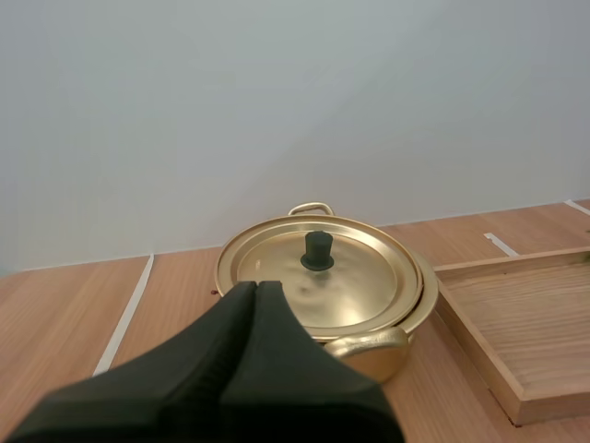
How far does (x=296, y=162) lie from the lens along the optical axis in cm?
46.5

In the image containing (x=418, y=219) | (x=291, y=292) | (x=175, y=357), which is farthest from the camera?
(x=418, y=219)

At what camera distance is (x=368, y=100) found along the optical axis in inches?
17.33

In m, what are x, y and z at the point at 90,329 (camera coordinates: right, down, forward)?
(-0.218, 0.113, 0.367)

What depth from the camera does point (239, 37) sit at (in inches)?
15.47

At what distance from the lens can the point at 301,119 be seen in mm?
441

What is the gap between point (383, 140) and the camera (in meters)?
0.465

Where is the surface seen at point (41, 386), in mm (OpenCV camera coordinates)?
(-223, 142, 304)

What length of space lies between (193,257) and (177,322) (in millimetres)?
134

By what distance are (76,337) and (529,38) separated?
0.612 metres

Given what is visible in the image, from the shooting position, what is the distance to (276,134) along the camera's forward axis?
44.6 centimetres

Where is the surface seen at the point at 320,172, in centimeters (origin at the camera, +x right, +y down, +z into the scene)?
(2.5, -6.3, 47.4)

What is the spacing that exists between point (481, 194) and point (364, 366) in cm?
37.9

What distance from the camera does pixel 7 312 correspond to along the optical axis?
40.6 centimetres

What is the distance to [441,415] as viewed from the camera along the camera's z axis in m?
0.252

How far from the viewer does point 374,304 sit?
26.4 centimetres

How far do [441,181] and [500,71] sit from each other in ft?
0.502

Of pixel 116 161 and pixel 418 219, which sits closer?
pixel 116 161

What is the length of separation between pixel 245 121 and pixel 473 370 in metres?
0.349

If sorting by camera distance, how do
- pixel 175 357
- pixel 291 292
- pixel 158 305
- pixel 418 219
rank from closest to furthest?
pixel 175 357, pixel 291 292, pixel 158 305, pixel 418 219

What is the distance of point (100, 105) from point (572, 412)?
51.8 cm

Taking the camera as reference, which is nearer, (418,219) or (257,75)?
(257,75)
